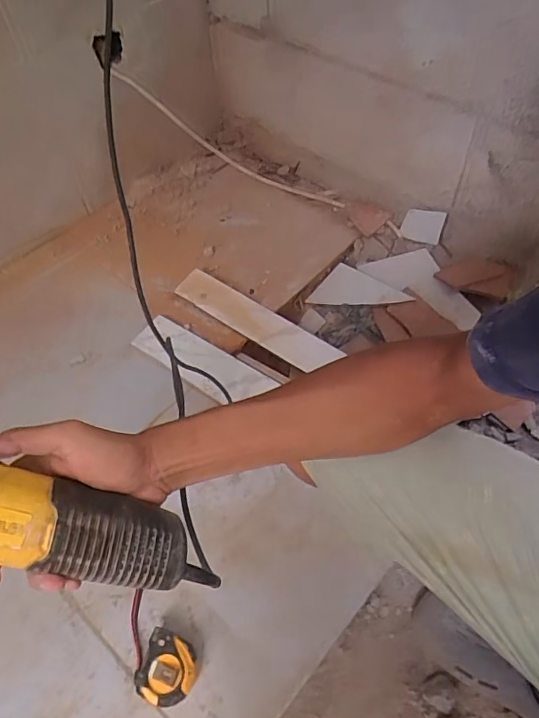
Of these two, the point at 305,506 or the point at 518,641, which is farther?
the point at 305,506

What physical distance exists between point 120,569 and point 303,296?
2.270ft

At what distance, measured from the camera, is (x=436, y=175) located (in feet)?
3.005

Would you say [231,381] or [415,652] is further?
[231,381]

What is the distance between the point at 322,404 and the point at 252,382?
16.37 inches

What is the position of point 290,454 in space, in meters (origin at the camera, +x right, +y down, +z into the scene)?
(0.018, 0.081, 0.434)

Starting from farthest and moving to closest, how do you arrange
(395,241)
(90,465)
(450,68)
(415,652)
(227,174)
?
(227,174) → (395,241) → (450,68) → (415,652) → (90,465)

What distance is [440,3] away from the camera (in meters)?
0.779

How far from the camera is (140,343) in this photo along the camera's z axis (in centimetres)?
88.3

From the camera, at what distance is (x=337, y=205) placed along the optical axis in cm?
109.0

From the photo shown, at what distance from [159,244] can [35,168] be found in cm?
30.5

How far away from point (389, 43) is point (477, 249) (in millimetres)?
392

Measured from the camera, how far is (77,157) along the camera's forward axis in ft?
3.465

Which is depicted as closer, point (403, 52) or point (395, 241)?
point (403, 52)

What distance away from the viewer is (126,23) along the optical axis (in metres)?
0.947

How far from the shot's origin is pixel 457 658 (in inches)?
24.57

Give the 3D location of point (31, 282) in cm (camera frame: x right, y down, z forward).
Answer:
(-47.2, -15.2, 100.6)

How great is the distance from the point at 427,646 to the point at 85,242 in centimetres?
94.1

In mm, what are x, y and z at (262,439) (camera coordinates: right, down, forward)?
(-6, 67, 421)

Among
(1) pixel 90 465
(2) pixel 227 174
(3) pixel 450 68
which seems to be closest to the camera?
(1) pixel 90 465

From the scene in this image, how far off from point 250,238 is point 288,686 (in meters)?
0.766

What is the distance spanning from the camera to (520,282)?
2.933 feet

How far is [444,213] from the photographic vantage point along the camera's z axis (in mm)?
966
